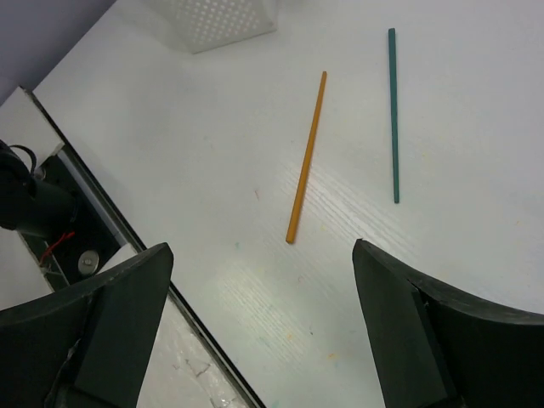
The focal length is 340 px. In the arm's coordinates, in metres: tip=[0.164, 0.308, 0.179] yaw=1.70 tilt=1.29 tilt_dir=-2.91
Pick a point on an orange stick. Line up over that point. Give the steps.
Orange stick: at (299, 199)
Spot straight below the gripper: (329, 296)
Gap right in the image ≈ -0.021 m
Gap up in the image ≈ 0.089 m
Image right, in the arm's axes = (cos(yaw), sin(yaw)) = (cos(1.70), sin(1.70)) = (-0.129, 0.992)
Image up, in the arm's axes = (-sin(yaw), cos(yaw)) = (-0.992, -0.129)
Move = gap right × image right + gap up × image up = -0.021 × (-0.129, 0.992) + 0.089 × (-0.992, -0.129) = (-0.086, -0.032) m
Target = tip + move = (0.164, 0.308) + (-0.086, -0.032) = (0.078, 0.276) m
Length of the move = √((-0.086)² + (-0.032)²) = 0.092 m
Lined up before the move (within 0.02 m)? 0.092 ≥ 0.02, so no
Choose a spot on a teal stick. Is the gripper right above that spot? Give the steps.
Teal stick: at (392, 30)
Spot straight below the gripper: (329, 296)
Gap right in the image ≈ 0.087 m
Gap up in the image ≈ 0.259 m
Image right, in the arm's axes = (cos(yaw), sin(yaw)) = (cos(1.70), sin(1.70)) = (-0.129, 0.992)
Image up, in the arm's axes = (-sin(yaw), cos(yaw)) = (-0.992, -0.129)
Move = gap right × image right + gap up × image up = 0.087 × (-0.129, 0.992) + 0.259 × (-0.992, -0.129) = (-0.268, 0.053) m
Target = tip + move = (0.164, 0.308) + (-0.268, 0.053) = (-0.104, 0.361) m
Length of the move = √((-0.268)² + 0.053²) = 0.273 m
Lined up (within 0.02 m)? 0.273 ≥ 0.02, so no
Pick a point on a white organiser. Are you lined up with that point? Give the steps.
White organiser: at (206, 25)
Spot straight below the gripper: (329, 296)
Gap right in the image ≈ -0.112 m
Gap up in the image ≈ 0.306 m
Image right, in the arm's axes = (cos(yaw), sin(yaw)) = (cos(1.70), sin(1.70)) = (-0.129, 0.992)
Image up, in the arm's axes = (-sin(yaw), cos(yaw)) = (-0.992, -0.129)
Move = gap right × image right + gap up × image up = -0.112 × (-0.129, 0.992) + 0.306 × (-0.992, -0.129) = (-0.289, -0.151) m
Target = tip + move = (0.164, 0.308) + (-0.289, -0.151) = (-0.125, 0.157) m
Length of the move = √((-0.289)² + (-0.151)²) = 0.326 m
Lined up (within 0.02 m)? 0.326 ≥ 0.02, so no
